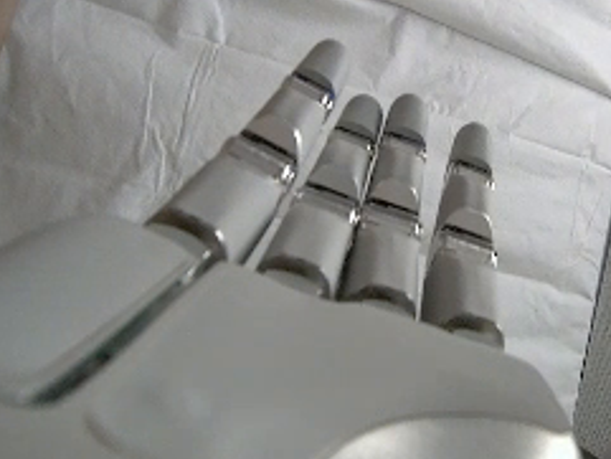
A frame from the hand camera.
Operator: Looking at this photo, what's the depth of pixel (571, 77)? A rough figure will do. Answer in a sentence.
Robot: It's about 85 cm away.
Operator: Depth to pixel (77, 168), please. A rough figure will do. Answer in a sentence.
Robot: I'd estimate 72 cm.
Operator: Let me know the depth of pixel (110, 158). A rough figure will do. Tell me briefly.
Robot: Somewhere near 72 cm.
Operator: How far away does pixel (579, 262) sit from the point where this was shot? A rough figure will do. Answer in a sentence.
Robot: Pixel (579, 262) sits about 88 cm away.
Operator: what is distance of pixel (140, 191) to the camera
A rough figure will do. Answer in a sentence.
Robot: Its depth is about 73 cm.
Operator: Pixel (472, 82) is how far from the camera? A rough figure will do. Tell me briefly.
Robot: 82 cm.
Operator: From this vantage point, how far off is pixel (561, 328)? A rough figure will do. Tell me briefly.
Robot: Depth: 89 cm.
